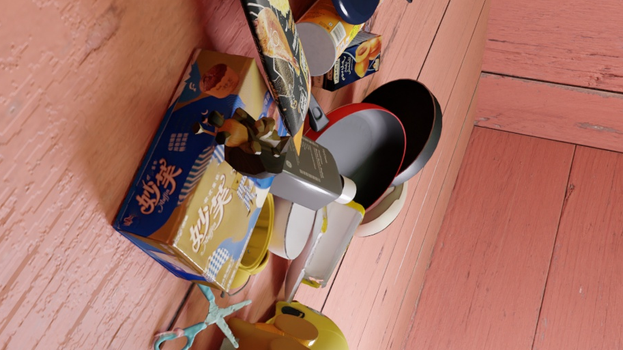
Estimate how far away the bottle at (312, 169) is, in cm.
81.5
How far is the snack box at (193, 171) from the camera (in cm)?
65.1
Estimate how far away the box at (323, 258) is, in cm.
98.9
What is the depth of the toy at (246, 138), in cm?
55.7
